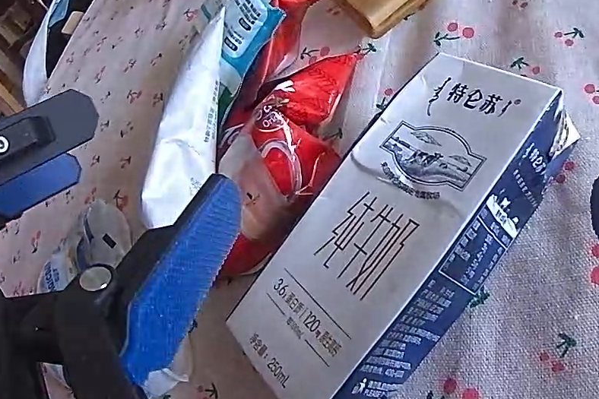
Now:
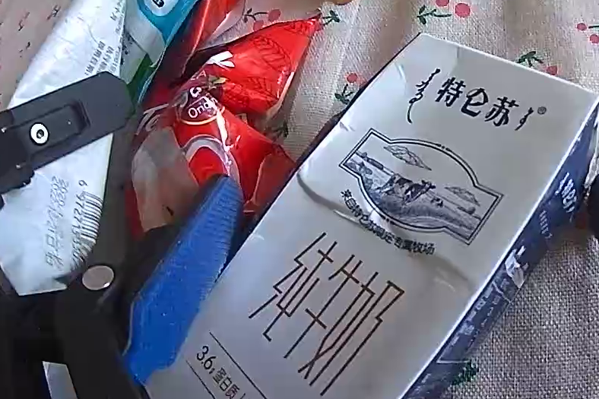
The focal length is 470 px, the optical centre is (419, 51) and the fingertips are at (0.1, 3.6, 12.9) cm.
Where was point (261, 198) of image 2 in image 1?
[316, 183]
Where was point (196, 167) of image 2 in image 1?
[268, 163]
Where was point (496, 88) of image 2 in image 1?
[488, 88]
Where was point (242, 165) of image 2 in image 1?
[303, 160]
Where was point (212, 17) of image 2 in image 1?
[275, 56]
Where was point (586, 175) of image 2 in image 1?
[558, 143]
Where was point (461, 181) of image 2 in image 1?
[459, 151]
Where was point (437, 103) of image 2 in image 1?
[447, 101]
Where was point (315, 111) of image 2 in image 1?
[360, 118]
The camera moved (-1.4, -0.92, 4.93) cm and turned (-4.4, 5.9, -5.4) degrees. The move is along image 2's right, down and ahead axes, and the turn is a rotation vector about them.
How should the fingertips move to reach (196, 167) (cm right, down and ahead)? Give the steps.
In image 1: (268, 163)
Lens distortion: too large to triangulate
Depth ≈ 11.4 cm
Right of the camera ≈ -6.0 cm
Down from the camera ≈ 3.2 cm
Offset = (right, down, depth) − fingertips = (-6.0, 3.2, 11.4) − (0.1, 3.6, 12.9) = (-6.1, -0.4, -1.5) cm
Between the fingers? no
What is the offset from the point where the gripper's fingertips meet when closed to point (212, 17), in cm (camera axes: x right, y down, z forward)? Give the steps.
In image 1: (275, 56)
Lens distortion: too large to triangulate
Depth ≈ 15.5 cm
Right of the camera ≈ -7.4 cm
Down from the camera ≈ -1.2 cm
Offset = (right, down, depth) − fingertips = (-7.4, -1.2, 15.5) − (0.1, 3.6, 12.9) = (-7.5, -4.8, 2.6) cm
Between the fingers? no
